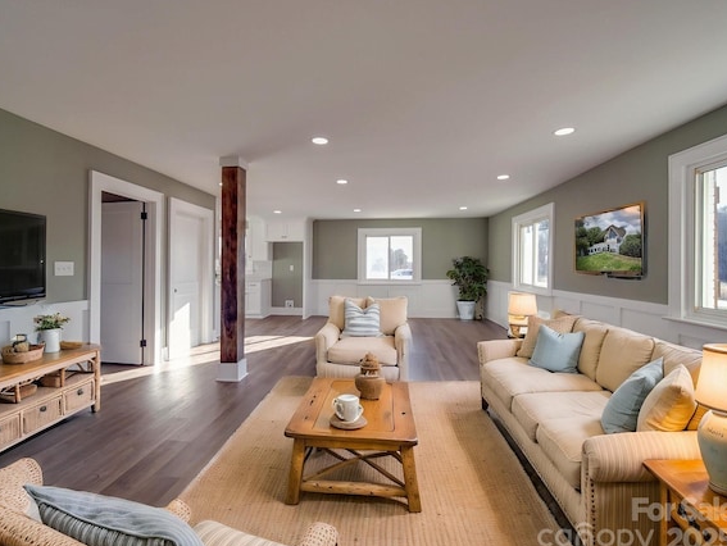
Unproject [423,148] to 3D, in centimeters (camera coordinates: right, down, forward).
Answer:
(58, -122, 366)

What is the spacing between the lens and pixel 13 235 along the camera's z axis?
2.79m

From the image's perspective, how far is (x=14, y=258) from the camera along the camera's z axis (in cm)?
281

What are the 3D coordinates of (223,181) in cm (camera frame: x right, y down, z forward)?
(-148, -97, 394)

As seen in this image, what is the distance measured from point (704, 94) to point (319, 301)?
7.76 metres

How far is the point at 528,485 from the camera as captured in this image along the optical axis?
7.41 ft

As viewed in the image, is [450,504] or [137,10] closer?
[137,10]

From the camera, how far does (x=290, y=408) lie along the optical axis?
3348 mm

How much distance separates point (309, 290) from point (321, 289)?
0.32m

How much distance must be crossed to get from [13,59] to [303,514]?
2.97 meters

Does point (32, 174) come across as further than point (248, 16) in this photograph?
Yes

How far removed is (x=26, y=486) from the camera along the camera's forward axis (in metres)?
0.82

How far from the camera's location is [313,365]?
4757 mm

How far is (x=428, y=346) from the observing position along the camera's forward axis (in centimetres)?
593

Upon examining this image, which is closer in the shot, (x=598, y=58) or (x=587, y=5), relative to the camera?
(x=587, y=5)

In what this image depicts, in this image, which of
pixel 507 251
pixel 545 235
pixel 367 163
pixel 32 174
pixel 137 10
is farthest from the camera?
pixel 507 251

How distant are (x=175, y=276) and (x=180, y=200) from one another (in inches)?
40.9

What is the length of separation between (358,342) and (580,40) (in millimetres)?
2972

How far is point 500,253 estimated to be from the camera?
8021mm

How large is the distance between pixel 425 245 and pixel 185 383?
628 cm

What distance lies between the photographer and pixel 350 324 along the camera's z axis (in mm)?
4261

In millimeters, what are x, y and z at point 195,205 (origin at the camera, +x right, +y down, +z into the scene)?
(-2473, -994, 5464)

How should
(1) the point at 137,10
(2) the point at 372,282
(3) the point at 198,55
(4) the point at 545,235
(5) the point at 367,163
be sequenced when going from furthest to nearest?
(2) the point at 372,282 → (4) the point at 545,235 → (5) the point at 367,163 → (3) the point at 198,55 → (1) the point at 137,10
